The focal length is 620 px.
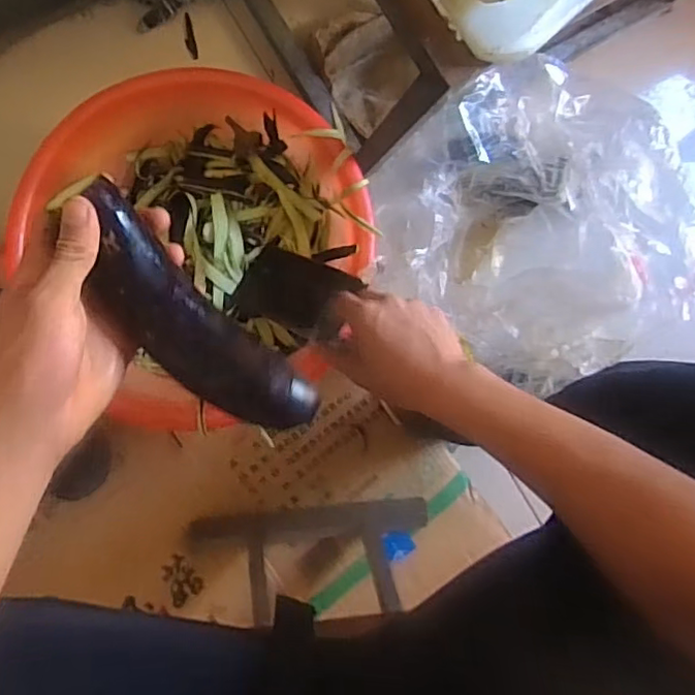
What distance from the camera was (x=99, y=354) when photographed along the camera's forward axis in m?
0.360

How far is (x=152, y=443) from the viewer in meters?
0.841

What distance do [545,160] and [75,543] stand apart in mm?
770

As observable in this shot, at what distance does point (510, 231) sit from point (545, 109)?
0.170 metres

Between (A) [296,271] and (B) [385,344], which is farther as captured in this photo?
(A) [296,271]

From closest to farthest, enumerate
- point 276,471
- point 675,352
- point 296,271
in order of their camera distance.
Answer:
1. point 296,271
2. point 276,471
3. point 675,352

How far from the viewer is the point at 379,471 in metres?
0.914

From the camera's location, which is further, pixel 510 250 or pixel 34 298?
pixel 510 250

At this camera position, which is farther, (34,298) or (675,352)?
(675,352)

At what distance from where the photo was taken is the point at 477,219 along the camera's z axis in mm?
935

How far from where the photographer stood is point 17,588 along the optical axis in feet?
2.629

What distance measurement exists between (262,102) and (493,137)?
0.936 feet

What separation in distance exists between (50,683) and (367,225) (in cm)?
51.5

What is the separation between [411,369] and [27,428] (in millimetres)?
306

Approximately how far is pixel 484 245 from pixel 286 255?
12.33 inches

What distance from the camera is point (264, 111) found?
746 mm

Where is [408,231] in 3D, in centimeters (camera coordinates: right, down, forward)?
(7.4, -14.9, 78.3)

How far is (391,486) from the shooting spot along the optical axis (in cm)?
91.5

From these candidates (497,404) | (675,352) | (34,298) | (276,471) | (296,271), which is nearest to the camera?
(34,298)

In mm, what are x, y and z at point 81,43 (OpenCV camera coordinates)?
(-393, -445, 812)

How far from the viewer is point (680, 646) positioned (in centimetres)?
42.3

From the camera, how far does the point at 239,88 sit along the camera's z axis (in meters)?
0.723

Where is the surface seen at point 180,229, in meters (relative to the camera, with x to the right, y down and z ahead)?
(-0.224, -0.157, 0.793)
